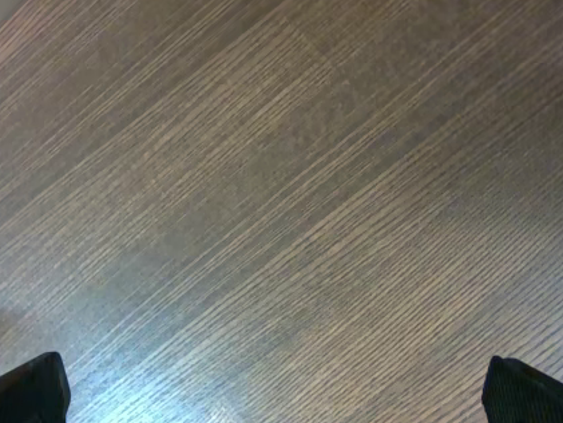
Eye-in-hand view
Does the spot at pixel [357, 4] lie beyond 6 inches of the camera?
yep
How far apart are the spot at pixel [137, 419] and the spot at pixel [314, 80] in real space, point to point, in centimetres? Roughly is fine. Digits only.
22
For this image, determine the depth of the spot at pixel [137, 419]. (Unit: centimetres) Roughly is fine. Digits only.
25
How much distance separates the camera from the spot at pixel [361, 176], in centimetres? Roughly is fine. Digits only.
24
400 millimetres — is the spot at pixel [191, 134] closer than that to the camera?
yep
